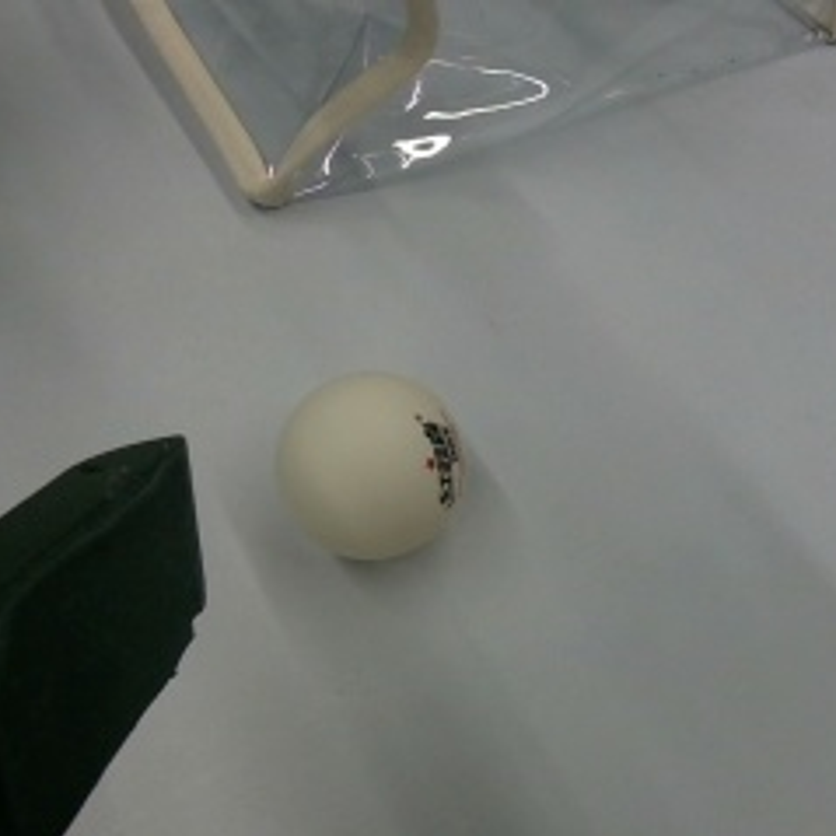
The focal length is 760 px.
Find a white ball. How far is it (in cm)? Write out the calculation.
Position in the image: (372, 445)
Endpoints: (278, 466), (459, 466)
Size in pixels = 459 - 278 = 181 px
Actual size ~ 3.7 cm
Distance from the camera = focal length * actual size / size in pixels = 760 * 3.7 / 181 = 15.5 cm
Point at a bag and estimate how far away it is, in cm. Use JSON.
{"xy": [348, 92], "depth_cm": 21.0}
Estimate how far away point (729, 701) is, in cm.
16.5
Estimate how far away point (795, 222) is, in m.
0.246
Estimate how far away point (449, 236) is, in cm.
22.8
